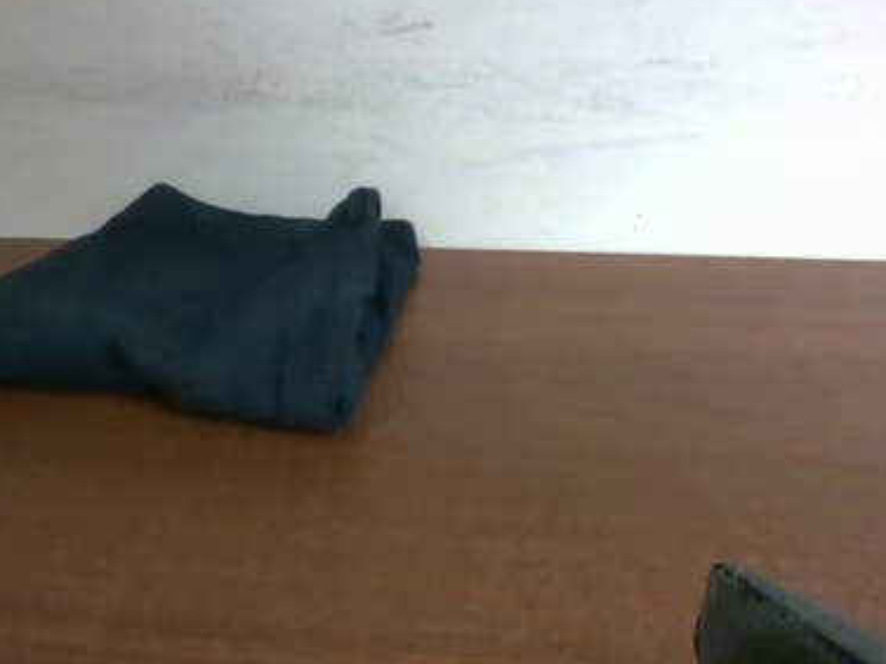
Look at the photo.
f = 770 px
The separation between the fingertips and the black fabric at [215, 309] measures 39.0cm.
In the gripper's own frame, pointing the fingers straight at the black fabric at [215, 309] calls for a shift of 7.4cm to the left and 12.1cm down.
